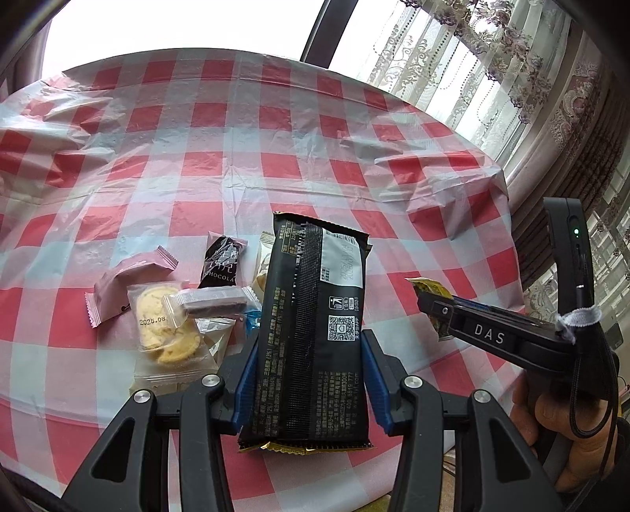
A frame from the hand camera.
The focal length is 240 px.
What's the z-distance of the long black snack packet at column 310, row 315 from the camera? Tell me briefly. Estimated at 4.5 inches.
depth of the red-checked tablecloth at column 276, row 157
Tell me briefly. Estimated at 13.0 inches.
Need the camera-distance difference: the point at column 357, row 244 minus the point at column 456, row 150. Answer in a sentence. That's about -8.3 inches.
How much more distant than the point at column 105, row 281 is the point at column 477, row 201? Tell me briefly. by 7.4 inches
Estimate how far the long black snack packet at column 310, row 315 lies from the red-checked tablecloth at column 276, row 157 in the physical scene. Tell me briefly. 11.6 inches or so.
